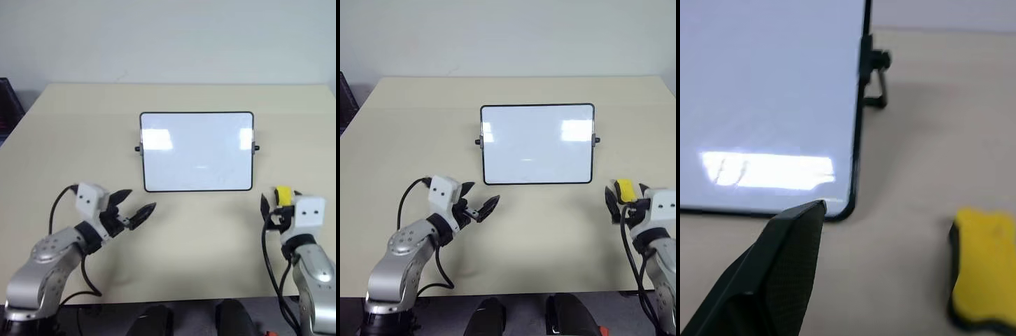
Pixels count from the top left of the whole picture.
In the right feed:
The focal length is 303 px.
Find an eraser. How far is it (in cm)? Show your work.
Location: (989, 268)
Edges: (991, 330), (993, 212)
Span in pixels = sqrt((993 - 991)^2 + (330 - 212)^2) = 118 px
True span: about 7.2 cm
Depth = focal length * true span / span in pixels = 303 * 7.2 / 118 = 18.5 cm
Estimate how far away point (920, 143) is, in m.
0.282
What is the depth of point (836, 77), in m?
0.216
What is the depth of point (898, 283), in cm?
18.5
